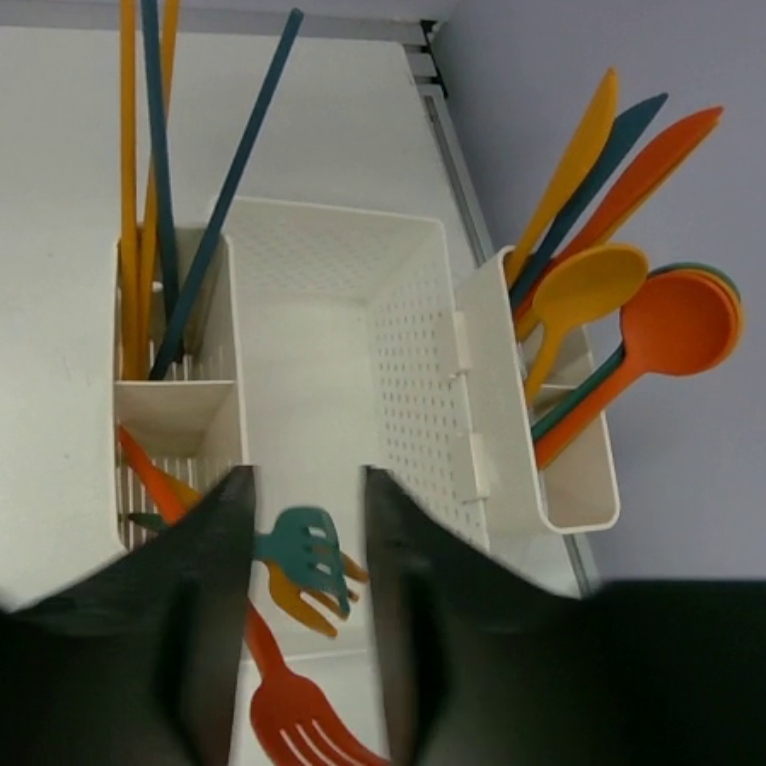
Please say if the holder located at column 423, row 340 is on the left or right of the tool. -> right
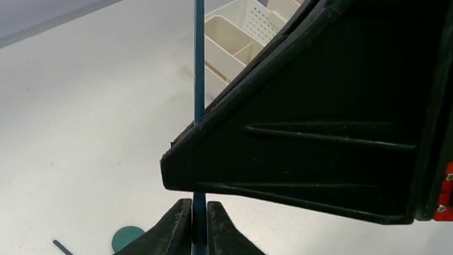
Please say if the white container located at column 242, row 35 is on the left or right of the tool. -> right
